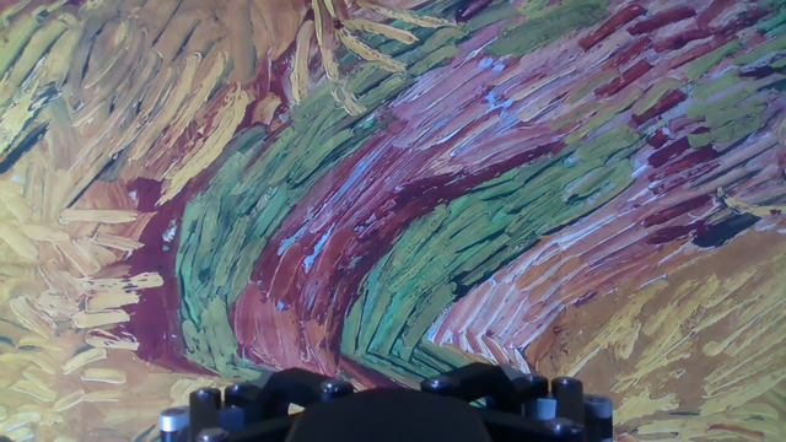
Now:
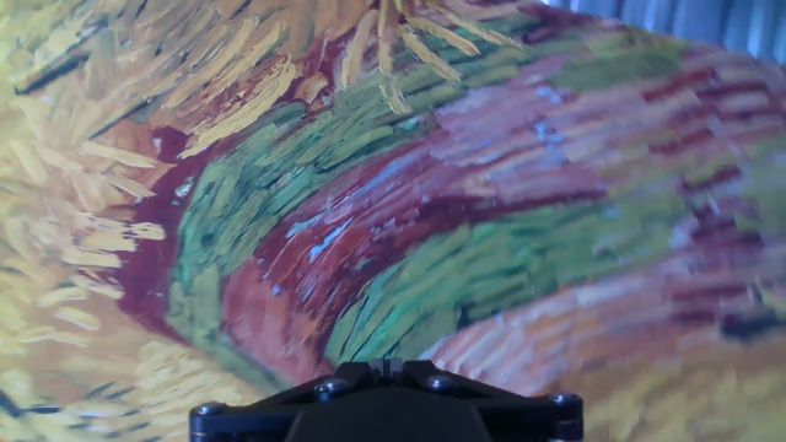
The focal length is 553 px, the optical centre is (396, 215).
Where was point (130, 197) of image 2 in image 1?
[121, 252]
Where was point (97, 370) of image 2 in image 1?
[134, 418]
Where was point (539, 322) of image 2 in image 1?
[529, 273]
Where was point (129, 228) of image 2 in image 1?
[128, 282]
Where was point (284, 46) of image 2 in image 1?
[231, 75]
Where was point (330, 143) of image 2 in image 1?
[297, 157]
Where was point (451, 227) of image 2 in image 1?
[428, 209]
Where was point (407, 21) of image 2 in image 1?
[343, 25]
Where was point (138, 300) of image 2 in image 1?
[155, 346]
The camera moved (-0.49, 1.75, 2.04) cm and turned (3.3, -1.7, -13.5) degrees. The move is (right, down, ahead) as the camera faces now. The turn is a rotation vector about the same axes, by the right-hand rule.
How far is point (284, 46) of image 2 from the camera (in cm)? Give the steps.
In image 1: (231, 75)
Lens distortion: small
Corrected for the turn = (231, 75) rotated by (-3.3, 1.7, 13.5) degrees = (283, 77)
Shift in y = 77 - 46 = 31 px
Pixels from centre = 77 - 215 = -138 px
Depth = (focal length · move down - pixels from centre · move ahead) / shift = (553 · 1.75 - (-138) · 2.04) / 31 = (967.75 - (-281.52)) / 31 = 1249.27 / 31 = 40.3 cm
